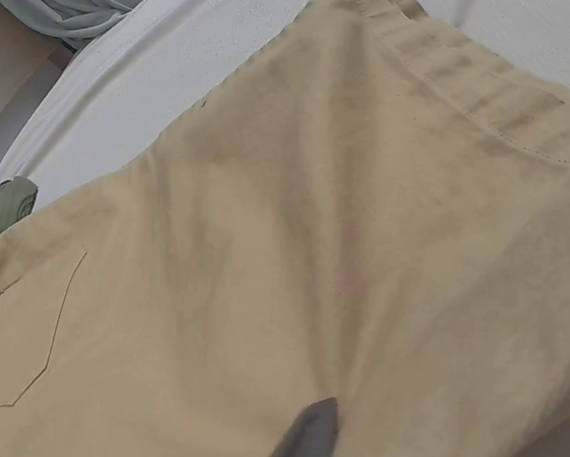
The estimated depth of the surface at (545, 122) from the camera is 100 mm.
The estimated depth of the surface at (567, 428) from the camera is 70 mm.
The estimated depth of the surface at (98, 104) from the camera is 528 mm.
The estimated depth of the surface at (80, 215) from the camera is 258 mm.
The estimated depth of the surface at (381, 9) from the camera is 166 mm.
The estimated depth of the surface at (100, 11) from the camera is 1103 mm.
